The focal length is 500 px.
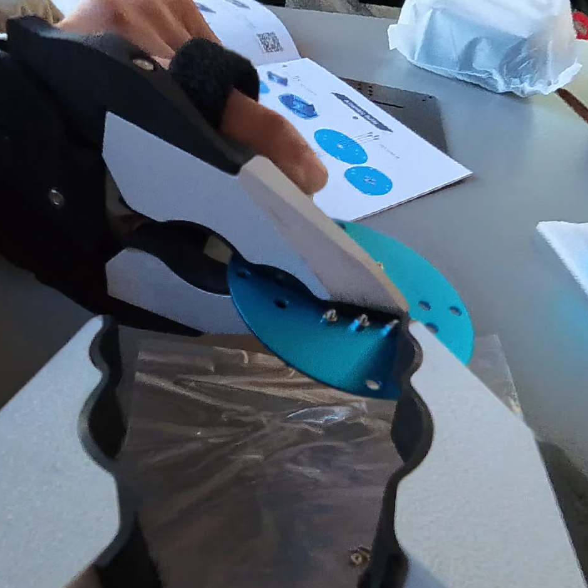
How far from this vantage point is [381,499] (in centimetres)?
20.2

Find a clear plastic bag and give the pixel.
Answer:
(247, 472)

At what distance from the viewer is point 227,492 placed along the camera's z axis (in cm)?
19.2

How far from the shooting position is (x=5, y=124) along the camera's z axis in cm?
15.5

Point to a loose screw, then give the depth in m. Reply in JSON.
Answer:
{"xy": [358, 557], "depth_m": 0.182}

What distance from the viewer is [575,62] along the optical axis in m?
0.532

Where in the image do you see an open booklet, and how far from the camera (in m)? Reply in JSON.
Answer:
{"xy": [364, 153], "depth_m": 0.412}

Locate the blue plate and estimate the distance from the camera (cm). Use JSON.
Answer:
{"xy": [286, 349], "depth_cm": 13.7}

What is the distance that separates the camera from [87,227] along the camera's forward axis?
169mm

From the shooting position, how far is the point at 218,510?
0.610 ft

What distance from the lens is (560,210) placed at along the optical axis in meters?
0.403

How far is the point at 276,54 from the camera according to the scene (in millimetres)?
505

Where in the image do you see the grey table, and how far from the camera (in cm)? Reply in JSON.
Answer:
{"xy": [540, 173], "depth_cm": 44.3}
